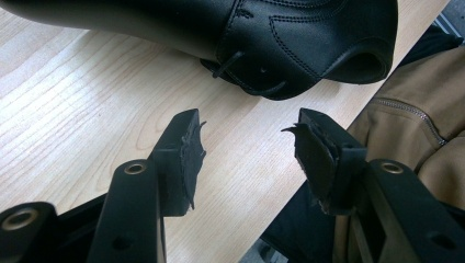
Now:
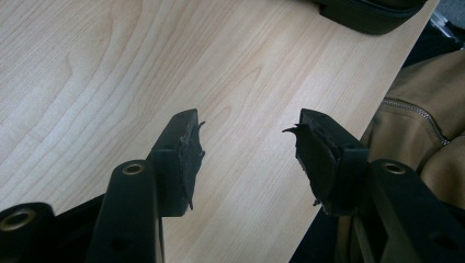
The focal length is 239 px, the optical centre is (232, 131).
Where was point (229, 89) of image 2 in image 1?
hidden
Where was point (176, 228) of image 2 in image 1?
hidden
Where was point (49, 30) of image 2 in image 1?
out of view
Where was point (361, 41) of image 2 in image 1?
hidden
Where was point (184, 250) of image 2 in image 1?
hidden
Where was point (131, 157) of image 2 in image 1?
[139, 83]
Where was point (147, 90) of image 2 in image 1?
hidden
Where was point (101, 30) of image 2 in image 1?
out of view
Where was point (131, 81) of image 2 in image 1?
hidden
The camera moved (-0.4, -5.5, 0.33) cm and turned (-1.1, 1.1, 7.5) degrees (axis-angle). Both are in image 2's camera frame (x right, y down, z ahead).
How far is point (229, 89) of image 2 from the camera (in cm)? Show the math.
Same point in image 1: hidden, so can't triangulate
Estimated depth ≈ 21.7 cm
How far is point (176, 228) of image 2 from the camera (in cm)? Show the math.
Same point in image 1: hidden, so can't triangulate
Estimated depth ≈ 19.9 cm
